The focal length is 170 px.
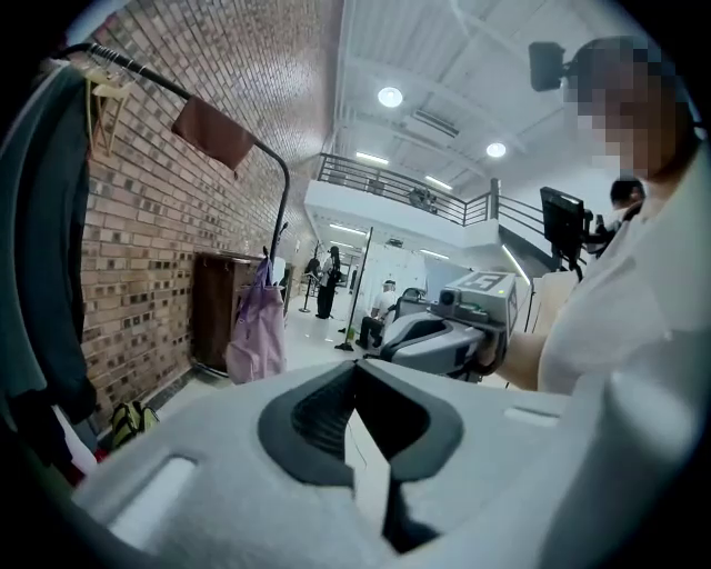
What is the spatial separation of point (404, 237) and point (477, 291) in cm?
449.8

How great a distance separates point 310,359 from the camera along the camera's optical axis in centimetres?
193.0

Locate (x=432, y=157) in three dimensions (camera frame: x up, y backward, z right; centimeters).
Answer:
(392.3, -427.0, 245.3)

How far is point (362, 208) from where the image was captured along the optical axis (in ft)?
11.999

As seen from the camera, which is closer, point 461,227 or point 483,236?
point 483,236

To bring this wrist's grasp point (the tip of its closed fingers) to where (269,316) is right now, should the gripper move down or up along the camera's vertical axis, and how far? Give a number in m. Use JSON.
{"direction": "down", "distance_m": 0.083}

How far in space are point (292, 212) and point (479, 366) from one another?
3404 mm

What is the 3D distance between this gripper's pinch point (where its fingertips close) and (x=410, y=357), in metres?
0.039

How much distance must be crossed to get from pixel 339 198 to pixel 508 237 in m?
3.876

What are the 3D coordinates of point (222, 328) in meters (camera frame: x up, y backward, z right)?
(-0.330, -0.991, -0.935)

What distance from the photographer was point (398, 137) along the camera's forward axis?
3942mm

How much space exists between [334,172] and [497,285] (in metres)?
4.472

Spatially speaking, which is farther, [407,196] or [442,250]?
[442,250]

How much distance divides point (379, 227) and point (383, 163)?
2573 millimetres

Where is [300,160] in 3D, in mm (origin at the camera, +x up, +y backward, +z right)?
(2083, -2434, -922)

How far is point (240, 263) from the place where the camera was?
3.277 feet

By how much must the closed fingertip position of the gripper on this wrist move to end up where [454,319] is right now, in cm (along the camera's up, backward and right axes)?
(0.9, -6.9, 11.1)

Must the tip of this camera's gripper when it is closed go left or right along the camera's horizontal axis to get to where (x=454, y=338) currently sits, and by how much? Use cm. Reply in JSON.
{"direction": "right", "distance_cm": 8.7}

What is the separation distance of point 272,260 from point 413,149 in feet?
18.891

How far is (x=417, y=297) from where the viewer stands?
1803 mm

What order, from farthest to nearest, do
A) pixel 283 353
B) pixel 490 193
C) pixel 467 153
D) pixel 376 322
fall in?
1. pixel 467 153
2. pixel 490 193
3. pixel 376 322
4. pixel 283 353

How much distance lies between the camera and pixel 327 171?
144.16 inches

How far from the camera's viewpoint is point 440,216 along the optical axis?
12.733 feet

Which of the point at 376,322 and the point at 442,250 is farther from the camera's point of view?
the point at 442,250

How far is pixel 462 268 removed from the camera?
339.9 cm

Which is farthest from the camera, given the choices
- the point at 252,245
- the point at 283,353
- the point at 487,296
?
the point at 252,245

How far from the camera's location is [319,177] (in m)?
3.613
